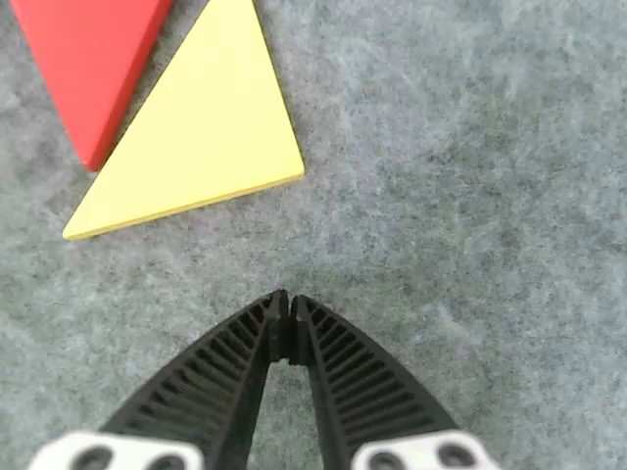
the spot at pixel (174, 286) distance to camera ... 13.0 centimetres
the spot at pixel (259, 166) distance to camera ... 13.5 centimetres
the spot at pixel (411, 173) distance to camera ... 14.1 centimetres
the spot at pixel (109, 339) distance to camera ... 12.9 centimetres
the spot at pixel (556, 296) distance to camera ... 14.4 centimetres
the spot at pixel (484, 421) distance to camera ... 14.0 centimetres
